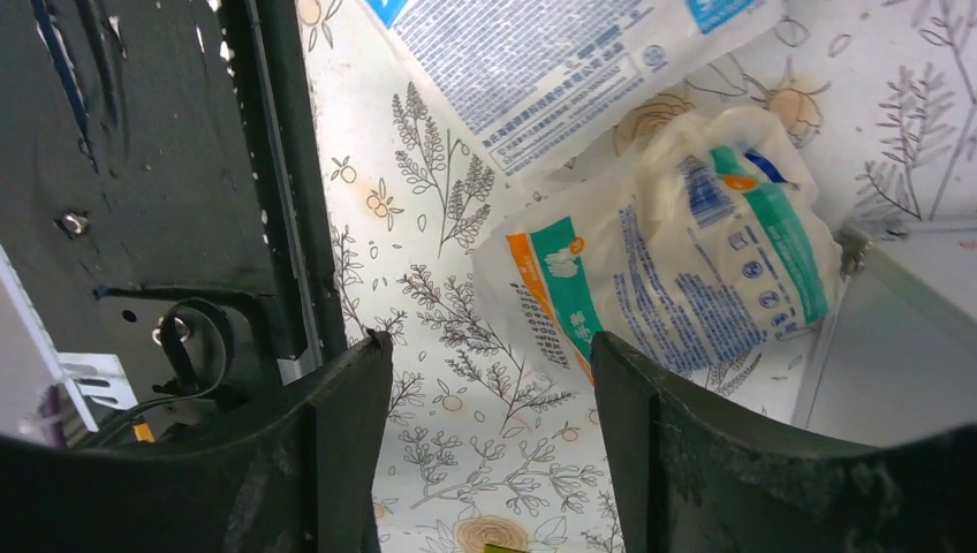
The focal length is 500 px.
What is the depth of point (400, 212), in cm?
18.1
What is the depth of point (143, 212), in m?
0.190
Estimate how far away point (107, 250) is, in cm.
19.8
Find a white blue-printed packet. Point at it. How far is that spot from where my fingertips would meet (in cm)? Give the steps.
Where the fingertips would meet: at (490, 343), depth ≈ 14.9 cm
White blue-printed packet: at (676, 254), depth ≈ 15.7 cm
Ahead = object depth - fingertip depth = 15.7 - 14.9 = 0.8 cm
Right of the fingertips ≈ 5.9 cm
Down from the fingertips ≈ -2.7 cm
Total distance = √(ahead² + right² + down²) = √(0.8² + 5.9² + (-2.7)²) = 6.5 cm
